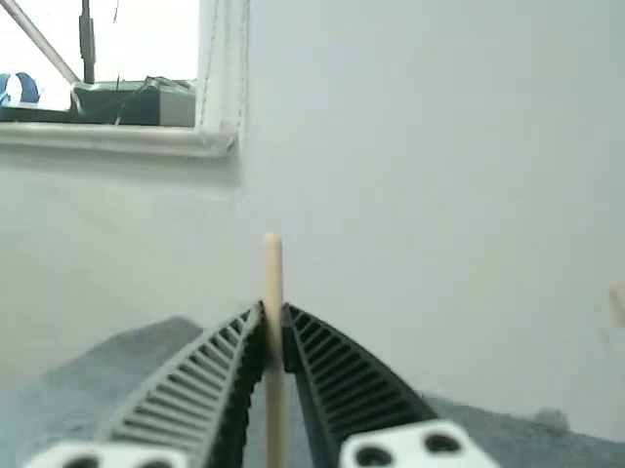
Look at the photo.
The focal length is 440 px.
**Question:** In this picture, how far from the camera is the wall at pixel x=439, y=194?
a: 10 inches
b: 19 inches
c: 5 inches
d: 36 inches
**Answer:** b

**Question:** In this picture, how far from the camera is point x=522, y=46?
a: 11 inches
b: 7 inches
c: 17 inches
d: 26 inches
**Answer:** c

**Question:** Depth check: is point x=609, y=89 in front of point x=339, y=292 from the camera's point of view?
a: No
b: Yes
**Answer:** b

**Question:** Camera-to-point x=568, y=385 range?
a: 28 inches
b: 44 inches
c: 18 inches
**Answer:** c

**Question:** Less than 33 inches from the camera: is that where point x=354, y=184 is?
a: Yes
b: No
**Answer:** a

